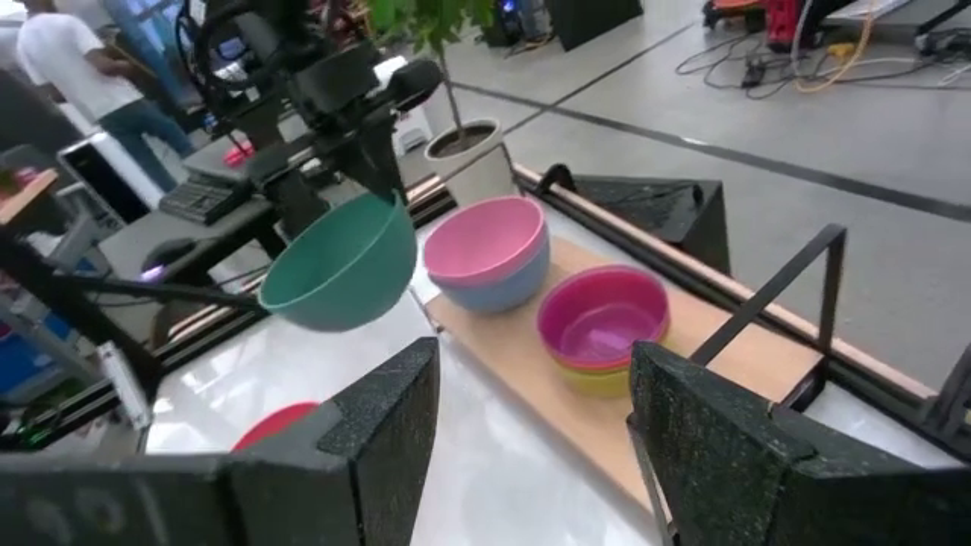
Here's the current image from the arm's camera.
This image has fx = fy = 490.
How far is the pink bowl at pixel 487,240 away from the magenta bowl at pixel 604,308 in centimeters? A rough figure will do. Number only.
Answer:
19
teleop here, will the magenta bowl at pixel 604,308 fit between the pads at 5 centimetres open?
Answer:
no
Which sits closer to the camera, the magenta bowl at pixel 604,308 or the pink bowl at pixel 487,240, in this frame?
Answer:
magenta bowl
